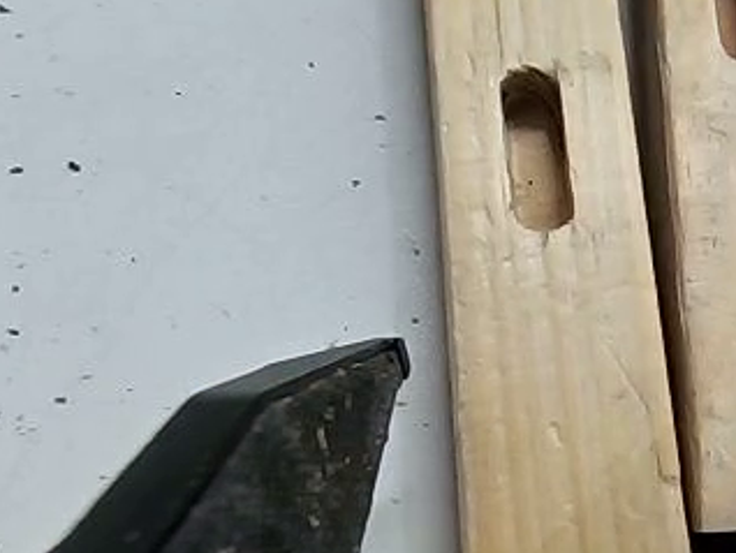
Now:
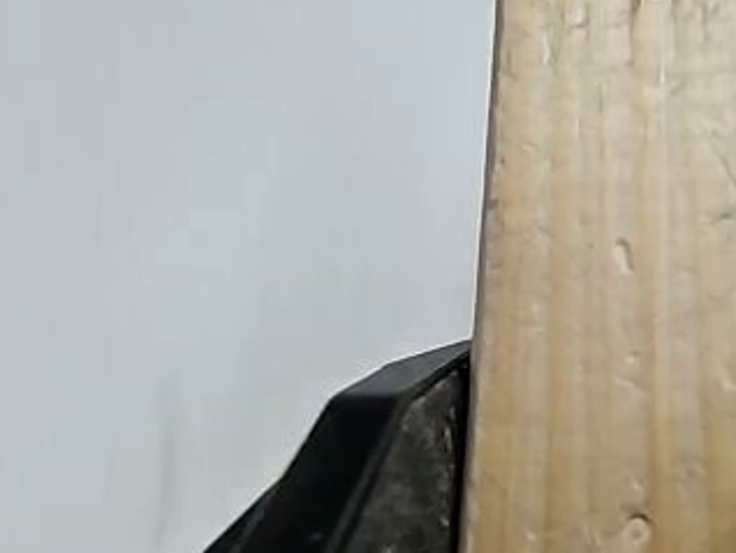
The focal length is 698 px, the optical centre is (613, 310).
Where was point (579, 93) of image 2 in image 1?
moved
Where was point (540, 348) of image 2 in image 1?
moved
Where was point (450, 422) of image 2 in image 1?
on the gripper
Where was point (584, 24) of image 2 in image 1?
moved
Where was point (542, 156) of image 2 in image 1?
moved
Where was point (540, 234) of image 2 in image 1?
moved
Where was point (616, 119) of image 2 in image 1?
moved
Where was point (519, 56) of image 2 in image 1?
moved
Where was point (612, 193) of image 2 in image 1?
moved
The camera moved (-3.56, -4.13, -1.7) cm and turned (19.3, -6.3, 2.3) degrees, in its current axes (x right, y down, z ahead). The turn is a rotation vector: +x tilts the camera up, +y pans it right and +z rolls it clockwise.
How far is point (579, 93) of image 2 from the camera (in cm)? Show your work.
Same point in image 1: it moved, so can't triangulate
Depth ≈ 9.1 cm
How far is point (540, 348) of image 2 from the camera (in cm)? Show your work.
Same point in image 1: it moved, so can't triangulate
Depth ≈ 8.2 cm
